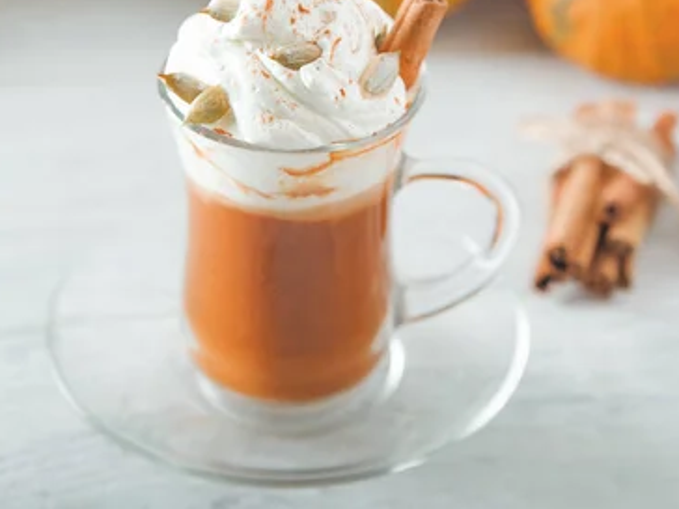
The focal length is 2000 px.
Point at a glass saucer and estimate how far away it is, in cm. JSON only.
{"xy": [234, 444], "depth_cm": 59.4}
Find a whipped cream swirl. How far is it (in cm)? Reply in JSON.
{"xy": [277, 84], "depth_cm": 55.3}
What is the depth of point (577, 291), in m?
0.672
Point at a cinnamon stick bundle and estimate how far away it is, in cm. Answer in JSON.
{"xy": [601, 209], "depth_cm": 68.8}
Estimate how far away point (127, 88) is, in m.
0.785
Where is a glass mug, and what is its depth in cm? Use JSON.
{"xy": [310, 267], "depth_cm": 58.5}
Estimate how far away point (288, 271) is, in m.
0.585
